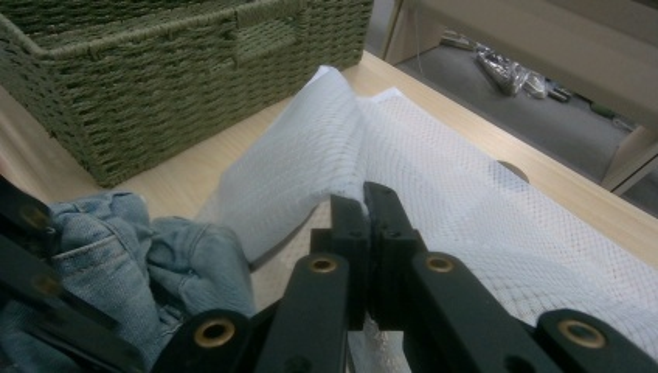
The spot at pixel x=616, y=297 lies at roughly 10.9 inches from the camera.
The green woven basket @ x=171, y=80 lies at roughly 10.8 inches from the camera.
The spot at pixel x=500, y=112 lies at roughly 77.0 inches from the camera.
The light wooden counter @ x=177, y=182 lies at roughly 11.9 inches from the camera.
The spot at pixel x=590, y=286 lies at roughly 11.0 inches from the camera.
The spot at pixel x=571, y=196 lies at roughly 14.9 inches from the camera.
